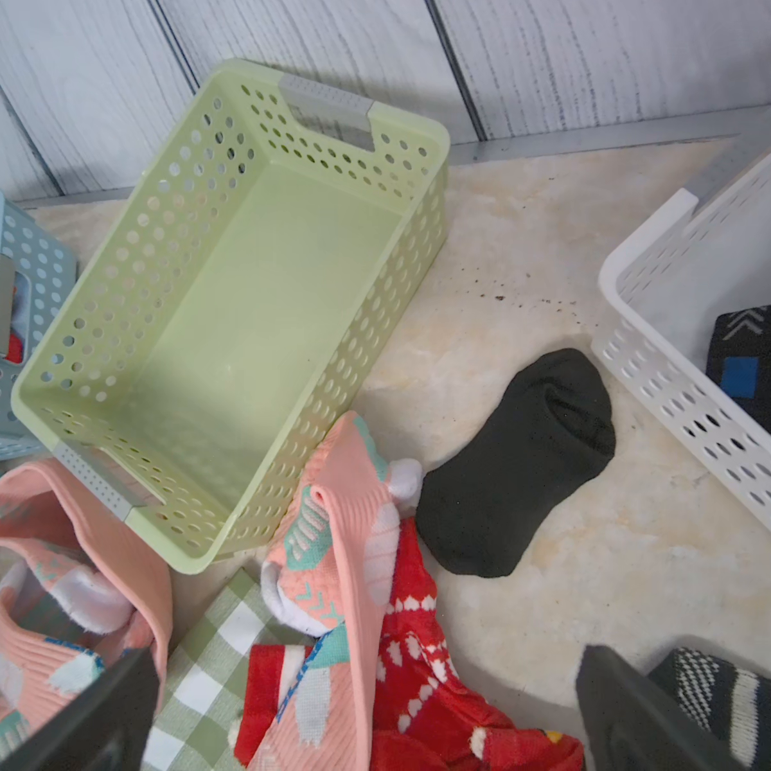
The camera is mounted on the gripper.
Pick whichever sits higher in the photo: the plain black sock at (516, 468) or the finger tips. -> The plain black sock at (516, 468)
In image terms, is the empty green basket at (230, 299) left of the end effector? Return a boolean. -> True
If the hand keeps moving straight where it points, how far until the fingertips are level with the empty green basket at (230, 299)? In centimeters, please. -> Roughly 30.8 centimeters
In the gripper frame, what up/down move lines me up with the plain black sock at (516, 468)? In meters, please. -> Down by 0.067 meters
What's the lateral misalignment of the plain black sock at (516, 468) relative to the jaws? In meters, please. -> Right by 0.092 meters
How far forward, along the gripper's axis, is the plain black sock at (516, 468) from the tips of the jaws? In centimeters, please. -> Roughly 17.0 centimeters
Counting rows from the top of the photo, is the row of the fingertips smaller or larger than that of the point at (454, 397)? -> Larger
